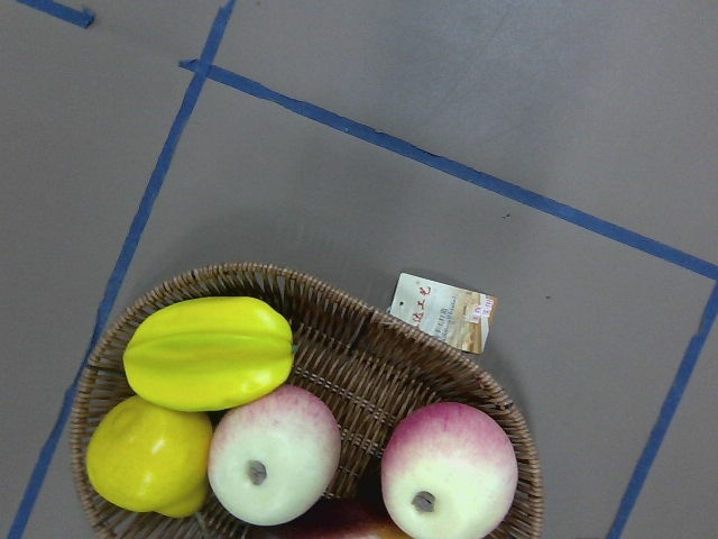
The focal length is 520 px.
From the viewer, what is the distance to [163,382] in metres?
0.31

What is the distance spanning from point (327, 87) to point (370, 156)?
2.31 inches

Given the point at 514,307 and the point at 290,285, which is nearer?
the point at 290,285

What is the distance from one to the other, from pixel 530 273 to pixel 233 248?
0.21m

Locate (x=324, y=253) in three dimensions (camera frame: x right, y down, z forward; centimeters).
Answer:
(-2.6, -1.0, 37.2)

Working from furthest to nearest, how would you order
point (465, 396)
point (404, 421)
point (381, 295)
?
1. point (381, 295)
2. point (465, 396)
3. point (404, 421)

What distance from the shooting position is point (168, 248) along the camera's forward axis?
37.6cm

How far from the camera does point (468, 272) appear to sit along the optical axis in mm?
369

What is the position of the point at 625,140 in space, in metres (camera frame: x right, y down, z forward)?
(0.186, -0.089, 0.364)

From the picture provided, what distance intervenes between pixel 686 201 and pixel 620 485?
20.6 centimetres

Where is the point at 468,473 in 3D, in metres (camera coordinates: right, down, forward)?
(0.060, 0.113, 0.286)

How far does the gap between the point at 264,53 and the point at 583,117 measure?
231 millimetres

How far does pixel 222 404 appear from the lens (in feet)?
1.01

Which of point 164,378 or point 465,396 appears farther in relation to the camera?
point 465,396

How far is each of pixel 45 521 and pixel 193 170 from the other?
0.28 m

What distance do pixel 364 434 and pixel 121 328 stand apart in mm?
177

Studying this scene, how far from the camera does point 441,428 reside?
0.992ft

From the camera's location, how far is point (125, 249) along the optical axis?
0.38 meters

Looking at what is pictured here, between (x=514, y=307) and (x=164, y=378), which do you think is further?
(x=514, y=307)

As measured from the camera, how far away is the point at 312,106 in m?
0.37

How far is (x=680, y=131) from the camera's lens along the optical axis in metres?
0.36

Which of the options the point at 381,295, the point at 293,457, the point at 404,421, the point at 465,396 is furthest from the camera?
the point at 381,295

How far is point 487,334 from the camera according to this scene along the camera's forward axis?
0.37 m
